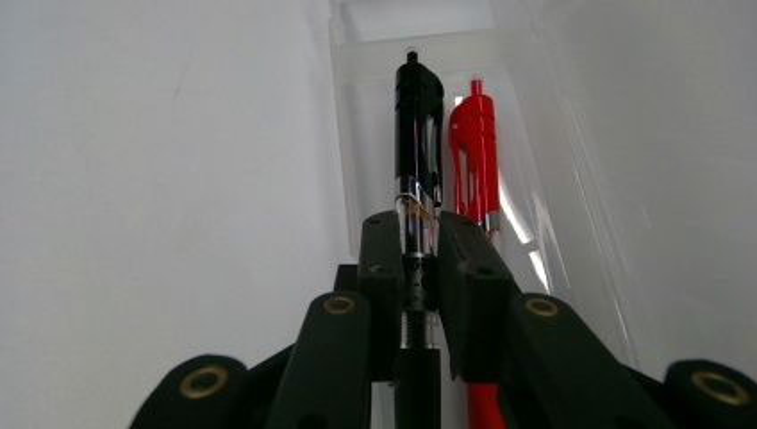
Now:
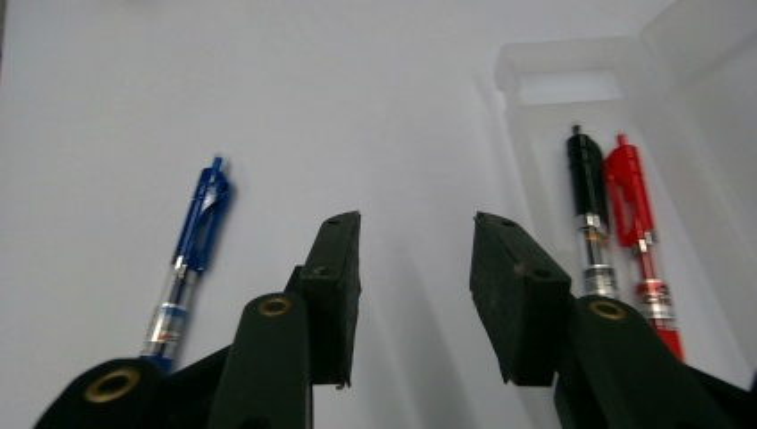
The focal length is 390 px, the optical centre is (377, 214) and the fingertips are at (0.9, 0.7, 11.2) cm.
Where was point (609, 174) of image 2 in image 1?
[452, 133]
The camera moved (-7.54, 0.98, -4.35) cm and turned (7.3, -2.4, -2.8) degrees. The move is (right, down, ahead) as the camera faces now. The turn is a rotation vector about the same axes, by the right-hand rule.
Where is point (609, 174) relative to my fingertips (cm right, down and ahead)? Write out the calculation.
In image 1: (452, 133)
Lens distortion: small
Corrected for the turn = (452, 133) rotated by (-7.3, 2.4, 2.8) degrees = (470, 187)
Disparity in x = 470 - 609 = -139 px
Pixels from centre = 470 - 377 = 93 px
Depth = (focal length * move right - pixels from centre * move ahead) / disparity = (390 * (-7.54) - 93 * (-4.35)) / (-139) = (-2940.6 - (-404.55)) / (-139) = -2536.05 / (-139) = 18.2 cm
Right of the camera = (x - centre x) * depth / focal length = (609 - 377) * 18.2 / 390 = 10.8 cm
Down from the camera = (y - centre y) * depth / focal length = (174 - 214) * 18.2 / 390 = -1.9 cm
Offset = (right, down, depth) - fingertips = (10.8, -1.9, 18.2) - (0.9, 0.7, 11.2) = (9.9, -2.6, 7.0) cm
If I closed now, would that point be between the fingertips? no
